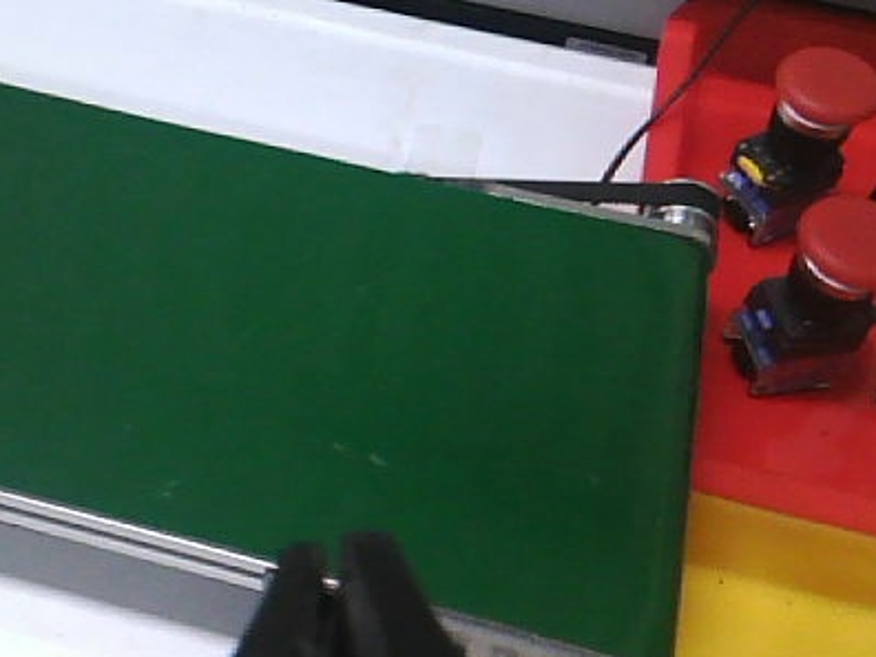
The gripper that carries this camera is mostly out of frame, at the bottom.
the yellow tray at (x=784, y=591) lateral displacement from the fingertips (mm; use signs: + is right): +149
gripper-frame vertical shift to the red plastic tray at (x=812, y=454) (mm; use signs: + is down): +111
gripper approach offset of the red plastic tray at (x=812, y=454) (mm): 260
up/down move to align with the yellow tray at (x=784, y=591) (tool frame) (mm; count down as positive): +141
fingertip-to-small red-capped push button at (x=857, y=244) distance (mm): 301
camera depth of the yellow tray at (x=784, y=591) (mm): 368
